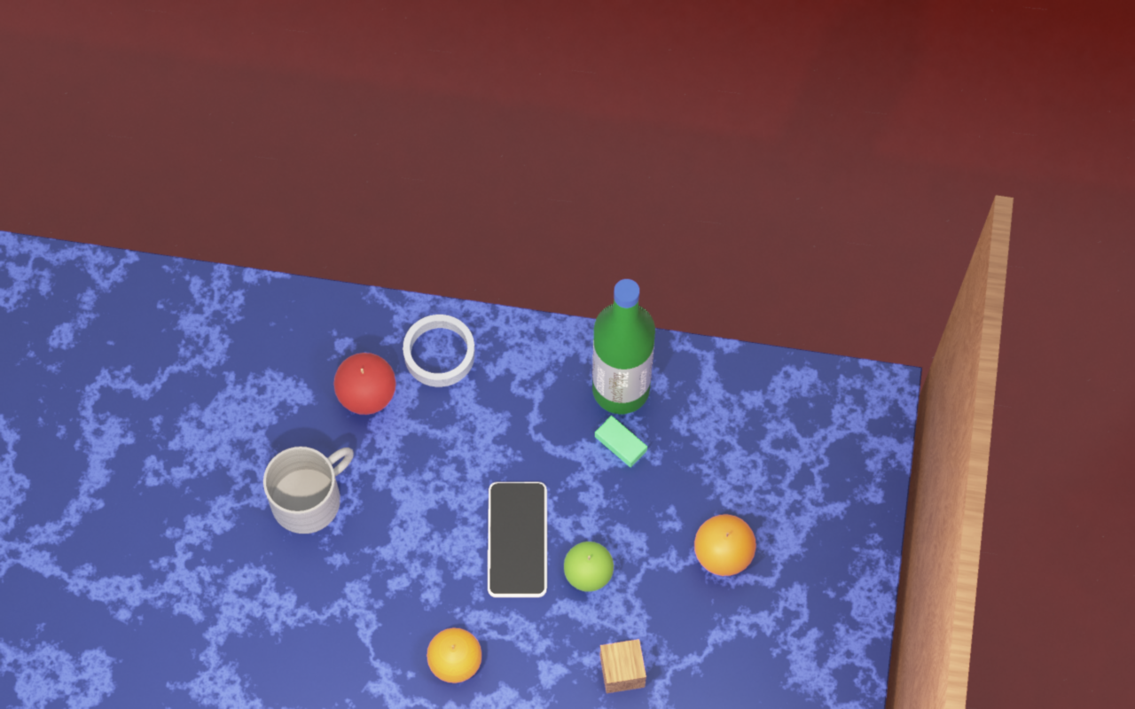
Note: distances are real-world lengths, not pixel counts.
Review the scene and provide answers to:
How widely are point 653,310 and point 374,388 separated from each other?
3.430 ft

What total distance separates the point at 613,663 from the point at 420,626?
0.827 feet

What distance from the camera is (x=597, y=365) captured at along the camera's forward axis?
2845mm

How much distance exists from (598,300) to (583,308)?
0.03m

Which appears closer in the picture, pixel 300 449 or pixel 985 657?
pixel 300 449

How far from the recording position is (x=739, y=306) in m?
3.85

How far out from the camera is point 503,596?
284.3 centimetres

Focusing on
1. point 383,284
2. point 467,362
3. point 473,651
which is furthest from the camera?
point 383,284

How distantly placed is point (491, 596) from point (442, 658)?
12.5 cm

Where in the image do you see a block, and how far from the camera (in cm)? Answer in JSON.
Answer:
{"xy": [621, 441], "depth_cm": 290.9}

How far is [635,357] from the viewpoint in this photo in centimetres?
277.9

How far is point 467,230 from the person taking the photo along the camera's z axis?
3.91 metres

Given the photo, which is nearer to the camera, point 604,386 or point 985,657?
point 604,386

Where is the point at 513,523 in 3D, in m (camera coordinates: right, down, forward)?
(-0.068, 0.215, 2.877)

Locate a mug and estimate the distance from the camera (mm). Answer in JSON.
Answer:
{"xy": [304, 487], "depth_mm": 2900}

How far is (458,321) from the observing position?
9.748 feet

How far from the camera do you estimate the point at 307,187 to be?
3.94 metres

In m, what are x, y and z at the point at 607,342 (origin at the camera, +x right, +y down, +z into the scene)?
(0.049, -0.015, 2.766)

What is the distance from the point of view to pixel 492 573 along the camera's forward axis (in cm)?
285.0
